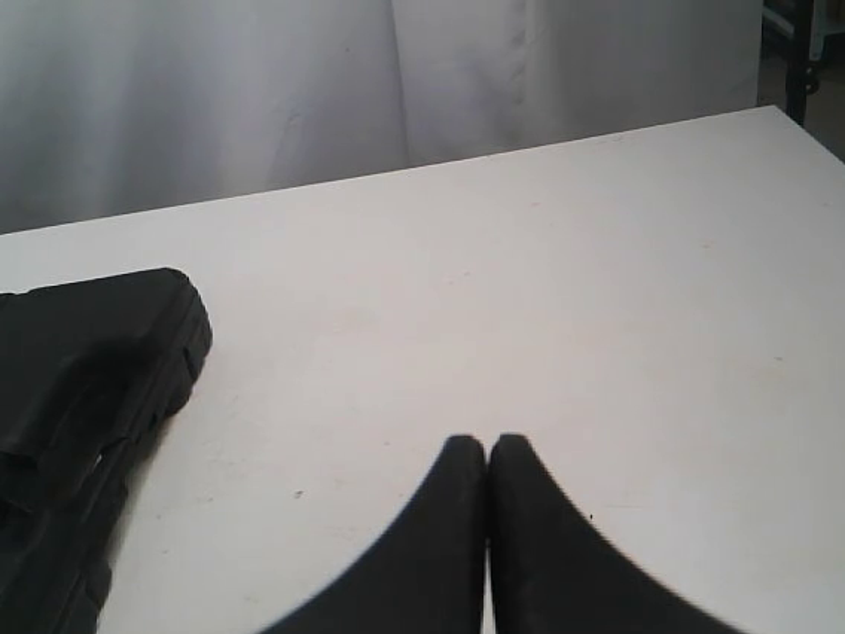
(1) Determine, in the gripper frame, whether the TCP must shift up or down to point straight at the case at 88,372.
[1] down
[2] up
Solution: 1
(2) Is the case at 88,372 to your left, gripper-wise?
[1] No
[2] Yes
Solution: 2
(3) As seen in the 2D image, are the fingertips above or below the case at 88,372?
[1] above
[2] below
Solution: 2
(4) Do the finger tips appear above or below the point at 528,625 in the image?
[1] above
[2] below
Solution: 1
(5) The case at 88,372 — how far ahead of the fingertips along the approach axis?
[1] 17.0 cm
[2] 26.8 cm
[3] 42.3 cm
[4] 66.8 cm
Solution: 2
